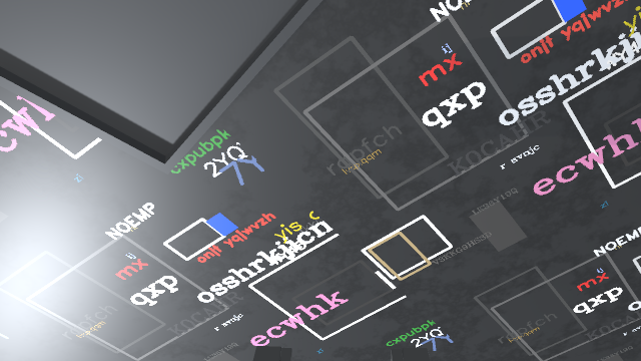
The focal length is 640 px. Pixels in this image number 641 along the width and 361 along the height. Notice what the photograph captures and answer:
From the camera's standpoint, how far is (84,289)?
0.47 m

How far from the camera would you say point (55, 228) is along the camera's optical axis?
42.4 cm

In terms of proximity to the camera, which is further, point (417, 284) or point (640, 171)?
point (417, 284)

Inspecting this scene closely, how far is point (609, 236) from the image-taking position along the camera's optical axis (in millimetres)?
483

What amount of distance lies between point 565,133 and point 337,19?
0.17m

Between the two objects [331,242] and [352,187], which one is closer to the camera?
[352,187]

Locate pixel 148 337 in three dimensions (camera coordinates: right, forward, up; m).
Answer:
(-0.137, 0.509, -0.125)

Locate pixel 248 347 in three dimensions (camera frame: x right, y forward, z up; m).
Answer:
(-0.060, 0.531, -0.139)

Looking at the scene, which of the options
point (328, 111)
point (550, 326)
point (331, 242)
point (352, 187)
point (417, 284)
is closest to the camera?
point (328, 111)

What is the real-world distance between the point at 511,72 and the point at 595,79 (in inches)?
2.15

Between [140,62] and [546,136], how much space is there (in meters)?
0.26

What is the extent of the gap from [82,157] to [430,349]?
0.34 m

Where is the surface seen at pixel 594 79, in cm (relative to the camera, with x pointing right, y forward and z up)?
(16.6, 38.8, 6.1)

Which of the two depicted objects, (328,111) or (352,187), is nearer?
(328,111)

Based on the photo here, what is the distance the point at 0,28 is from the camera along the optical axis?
1.075 ft

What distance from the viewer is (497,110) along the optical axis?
0.40 metres

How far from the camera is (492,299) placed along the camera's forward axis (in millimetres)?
520

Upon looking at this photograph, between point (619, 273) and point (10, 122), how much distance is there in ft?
1.50

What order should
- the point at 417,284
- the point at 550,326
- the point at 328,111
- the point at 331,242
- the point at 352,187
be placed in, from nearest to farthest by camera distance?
the point at 328,111 → the point at 352,187 → the point at 331,242 → the point at 417,284 → the point at 550,326

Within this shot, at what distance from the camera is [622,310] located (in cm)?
54.8

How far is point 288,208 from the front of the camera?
43.3 centimetres

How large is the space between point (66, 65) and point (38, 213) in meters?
0.12

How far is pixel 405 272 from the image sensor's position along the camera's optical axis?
1.600ft
